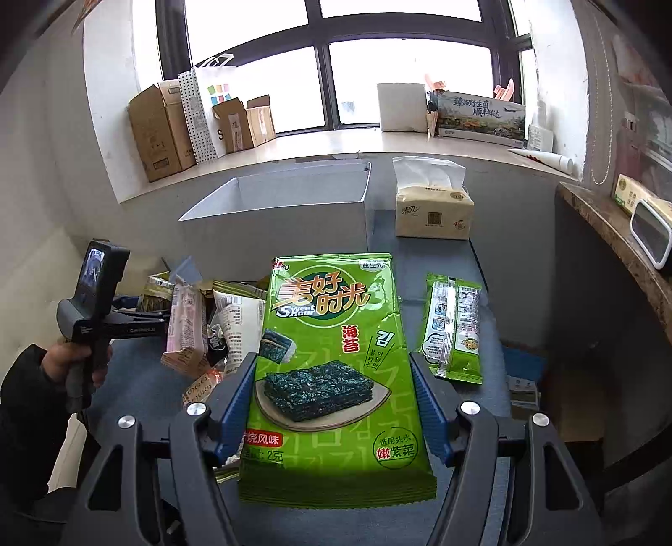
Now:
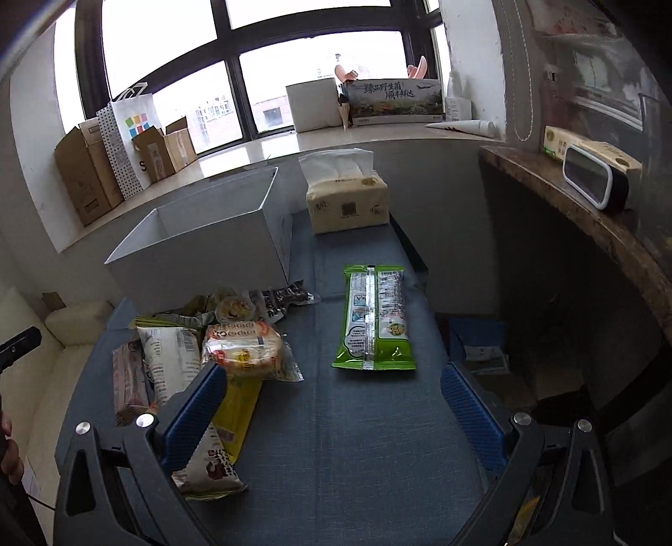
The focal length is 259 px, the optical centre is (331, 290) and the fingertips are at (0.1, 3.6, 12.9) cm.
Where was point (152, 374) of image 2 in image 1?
[228, 342]
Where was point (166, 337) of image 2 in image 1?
[247, 307]
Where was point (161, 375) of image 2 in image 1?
[238, 344]
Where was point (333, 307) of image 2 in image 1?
[411, 311]
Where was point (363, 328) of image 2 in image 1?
[442, 337]
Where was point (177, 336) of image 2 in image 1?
[259, 308]
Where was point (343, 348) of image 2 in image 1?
[420, 353]
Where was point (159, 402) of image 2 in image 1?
[230, 372]
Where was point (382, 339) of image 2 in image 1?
[457, 351]
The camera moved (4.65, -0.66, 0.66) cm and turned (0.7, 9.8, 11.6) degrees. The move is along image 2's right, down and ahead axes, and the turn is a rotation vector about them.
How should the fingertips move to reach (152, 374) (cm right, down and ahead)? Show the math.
In image 1: (228, 342)
Lens distortion: too large to triangulate
Depth by eye ≈ 17.9 cm
Right of the camera ≈ -15.7 cm
Down from the camera ≈ 7.4 cm
Offset = (right, down, depth) - fingertips = (-15.7, 7.4, 17.9) - (0.1, 3.6, 12.9) = (-15.8, 3.8, 5.0) cm
Between the fingers? no
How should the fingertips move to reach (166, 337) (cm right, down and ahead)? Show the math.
In image 1: (247, 307)
Lens distortion: too large to triangulate
Depth by eye ≈ 20.9 cm
Right of the camera ≈ -15.8 cm
Down from the camera ≈ 4.5 cm
Offset = (right, down, depth) - fingertips = (-15.8, 4.5, 20.9) - (0.1, 3.6, 12.9) = (-15.9, 0.9, 8.0) cm
Between the fingers? no
